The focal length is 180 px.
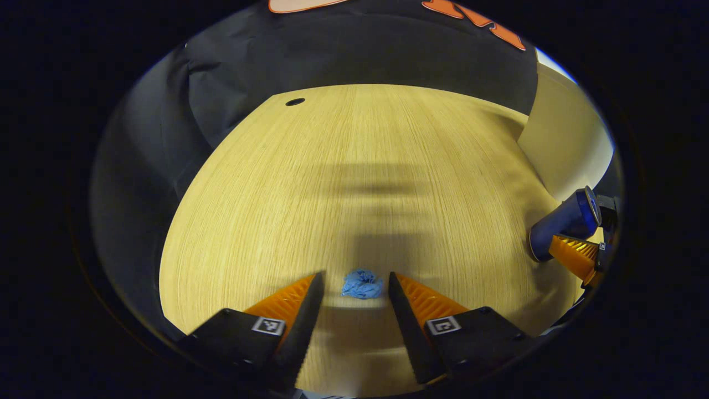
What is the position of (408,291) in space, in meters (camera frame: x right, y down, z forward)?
(0.036, 0.068, 0.103)

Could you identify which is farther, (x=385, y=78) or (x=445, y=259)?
(x=385, y=78)

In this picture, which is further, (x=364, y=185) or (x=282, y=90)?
(x=282, y=90)

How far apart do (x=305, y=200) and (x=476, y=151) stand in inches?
11.19

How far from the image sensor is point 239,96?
1.503 ft

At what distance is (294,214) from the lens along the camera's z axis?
192 millimetres

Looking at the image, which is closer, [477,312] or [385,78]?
[477,312]

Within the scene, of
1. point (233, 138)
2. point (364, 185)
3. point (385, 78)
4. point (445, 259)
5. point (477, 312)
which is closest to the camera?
point (477, 312)

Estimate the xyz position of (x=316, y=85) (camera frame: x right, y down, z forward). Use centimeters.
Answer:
(-14.9, -52.3, 54.1)

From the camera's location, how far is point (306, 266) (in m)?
0.155

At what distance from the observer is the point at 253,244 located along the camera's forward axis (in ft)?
0.564

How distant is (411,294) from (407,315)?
0.023 m

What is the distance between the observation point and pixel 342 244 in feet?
0.548

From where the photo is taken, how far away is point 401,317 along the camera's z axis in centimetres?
8.4

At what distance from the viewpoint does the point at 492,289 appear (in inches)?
4.74

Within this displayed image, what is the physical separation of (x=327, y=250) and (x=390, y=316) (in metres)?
0.093

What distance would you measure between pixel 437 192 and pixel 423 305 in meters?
0.152

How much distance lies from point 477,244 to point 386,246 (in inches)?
4.03

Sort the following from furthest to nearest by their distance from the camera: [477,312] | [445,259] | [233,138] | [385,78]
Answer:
[385,78] → [233,138] → [445,259] → [477,312]

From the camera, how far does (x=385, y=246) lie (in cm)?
16.3

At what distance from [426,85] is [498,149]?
1.647ft

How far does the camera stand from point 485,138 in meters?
0.264

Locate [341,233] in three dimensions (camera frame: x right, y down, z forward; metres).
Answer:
(-0.013, 0.035, 0.174)
